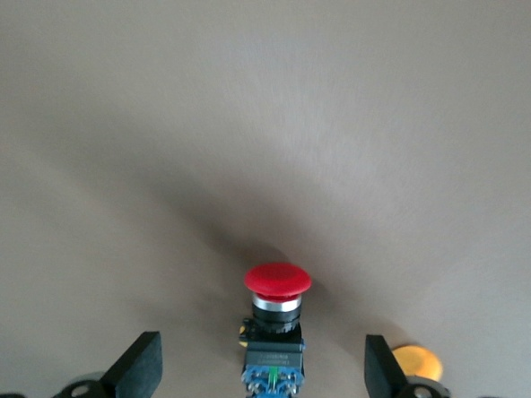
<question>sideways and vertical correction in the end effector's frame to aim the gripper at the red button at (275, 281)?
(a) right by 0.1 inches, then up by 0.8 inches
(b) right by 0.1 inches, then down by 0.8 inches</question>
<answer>a</answer>
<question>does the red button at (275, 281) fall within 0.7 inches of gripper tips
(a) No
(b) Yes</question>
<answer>a</answer>
